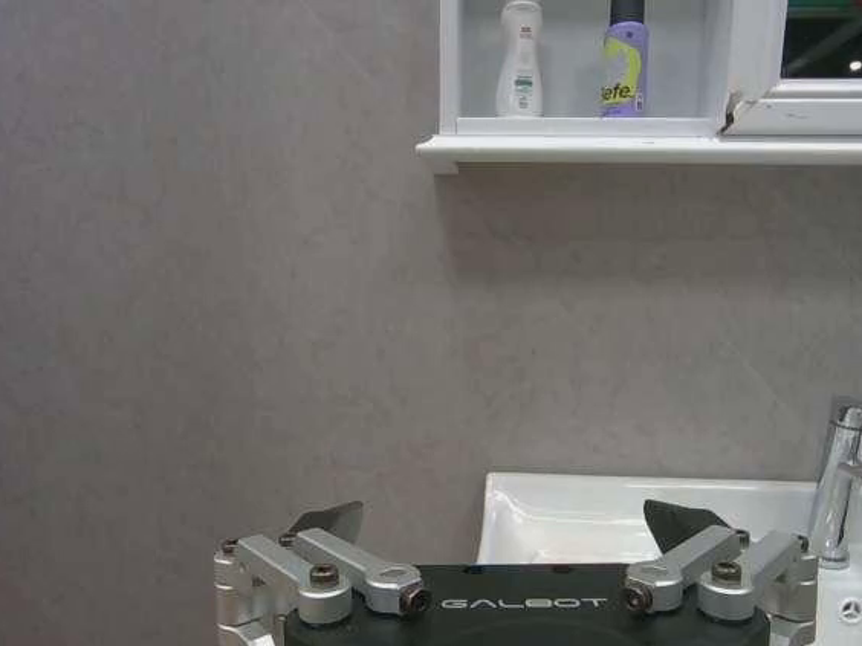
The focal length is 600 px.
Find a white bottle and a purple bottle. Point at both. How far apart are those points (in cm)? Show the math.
White bottle: at (520, 84), depth ≈ 61.5 cm
Purple bottle: at (625, 45), depth ≈ 59.5 cm
Difference across the image ≈ 10.8 cm
Depth difference = 61.5 − 59.5 = 2.0 cm
Straight-line distance = √(difference across the image² + depth difference²) = √(10.8² + 2.0²) = 11.0 cm
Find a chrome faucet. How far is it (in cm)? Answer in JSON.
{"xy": [845, 469], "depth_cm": 64.2}
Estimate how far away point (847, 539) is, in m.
0.685
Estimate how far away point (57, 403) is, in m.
0.806
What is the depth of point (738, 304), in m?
0.716
